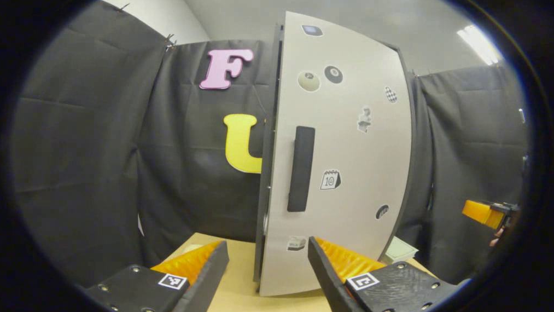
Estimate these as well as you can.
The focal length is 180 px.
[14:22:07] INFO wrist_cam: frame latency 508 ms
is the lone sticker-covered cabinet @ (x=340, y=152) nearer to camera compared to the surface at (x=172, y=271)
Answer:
No
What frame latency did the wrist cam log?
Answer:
The wrist cam logged a frame latency of 508 ms.
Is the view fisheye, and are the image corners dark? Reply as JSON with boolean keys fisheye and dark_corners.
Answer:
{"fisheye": true, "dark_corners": true}
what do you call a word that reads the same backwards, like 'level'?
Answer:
It's called a palindrome.
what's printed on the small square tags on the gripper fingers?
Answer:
They carry black-and-white marker patterns, like fiducial tags.
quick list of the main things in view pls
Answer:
Gripper fingers, light-coloured door with stickers, black curtains, colourful letters, ceiling light
